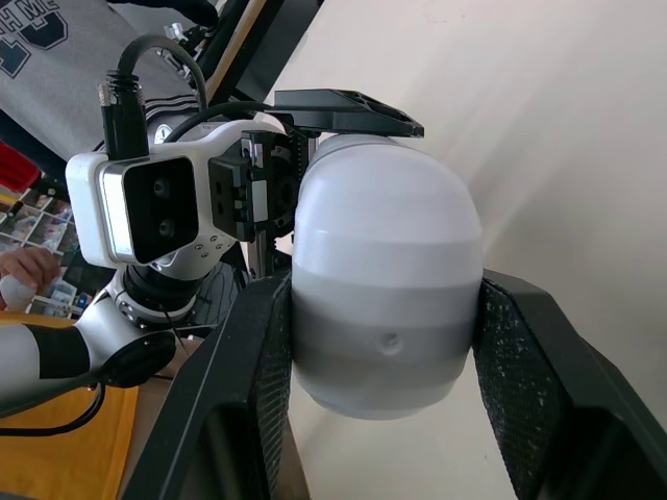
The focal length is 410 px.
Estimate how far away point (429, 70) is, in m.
0.337
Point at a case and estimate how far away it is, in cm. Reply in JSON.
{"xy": [386, 282], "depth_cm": 7.8}
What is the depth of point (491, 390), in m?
0.080
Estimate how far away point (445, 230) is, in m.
0.080
